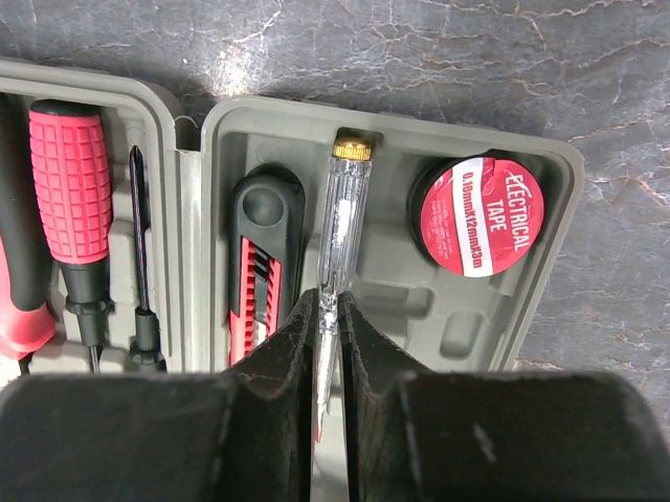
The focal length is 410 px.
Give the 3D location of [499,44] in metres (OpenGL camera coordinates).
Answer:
(0.055, 0.069, -0.134)

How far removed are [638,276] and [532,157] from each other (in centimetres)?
8.1

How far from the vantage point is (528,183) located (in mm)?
131

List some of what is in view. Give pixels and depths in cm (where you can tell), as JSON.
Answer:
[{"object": "clear tester screwdriver", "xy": [343, 209]}, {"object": "knife", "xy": [262, 261], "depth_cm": 15.1}, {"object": "electrical tape", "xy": [482, 217], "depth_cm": 13.6}]

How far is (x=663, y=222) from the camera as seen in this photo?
156mm

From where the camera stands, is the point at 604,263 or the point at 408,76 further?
the point at 604,263

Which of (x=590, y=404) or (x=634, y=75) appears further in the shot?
(x=634, y=75)

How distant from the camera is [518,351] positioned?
0.566 feet

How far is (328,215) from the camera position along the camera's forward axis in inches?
5.69

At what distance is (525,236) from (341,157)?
67 mm

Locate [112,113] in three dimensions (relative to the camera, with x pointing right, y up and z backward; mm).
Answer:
(-79, 50, -146)

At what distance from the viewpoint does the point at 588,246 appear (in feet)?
0.531

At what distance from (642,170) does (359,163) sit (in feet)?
0.346

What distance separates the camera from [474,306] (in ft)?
0.532

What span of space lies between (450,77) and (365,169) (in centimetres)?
4.4

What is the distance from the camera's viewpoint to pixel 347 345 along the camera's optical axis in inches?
3.79

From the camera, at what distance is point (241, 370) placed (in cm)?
8.1
